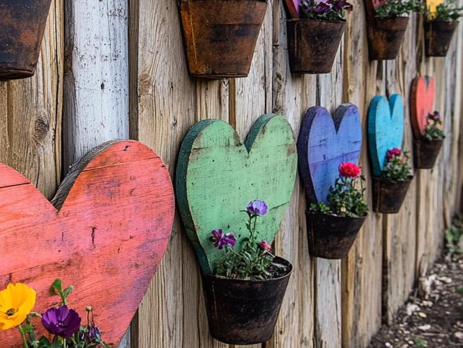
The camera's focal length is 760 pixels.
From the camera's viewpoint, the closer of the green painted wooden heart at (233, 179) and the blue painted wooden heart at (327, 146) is the green painted wooden heart.
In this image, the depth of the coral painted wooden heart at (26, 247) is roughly 36.1 in.
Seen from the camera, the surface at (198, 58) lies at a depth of 46.9 in.
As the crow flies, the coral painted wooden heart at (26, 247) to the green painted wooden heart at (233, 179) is 18.4 in.
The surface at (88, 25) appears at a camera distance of 41.0 in.
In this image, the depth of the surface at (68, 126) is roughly 40.0 in.
